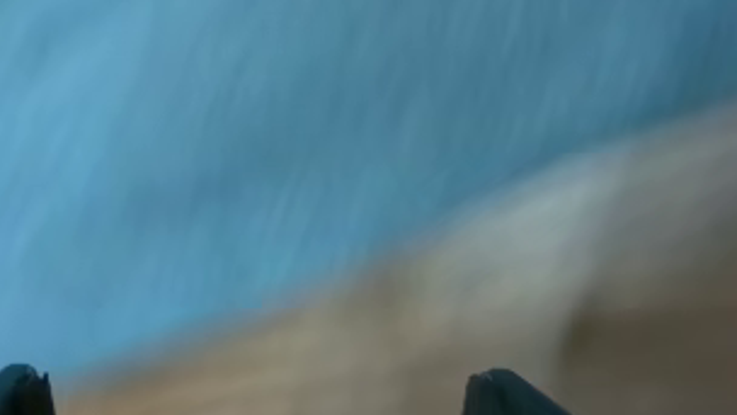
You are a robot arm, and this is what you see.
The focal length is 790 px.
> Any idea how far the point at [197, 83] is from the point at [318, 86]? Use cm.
About 3.3 centimeters
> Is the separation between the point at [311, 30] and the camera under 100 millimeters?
No
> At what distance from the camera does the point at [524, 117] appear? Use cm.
About 17.2 centimeters
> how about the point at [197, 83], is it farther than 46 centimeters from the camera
No
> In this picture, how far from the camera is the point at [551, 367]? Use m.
About 0.171 meters
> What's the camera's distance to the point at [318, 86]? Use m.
About 0.185 meters
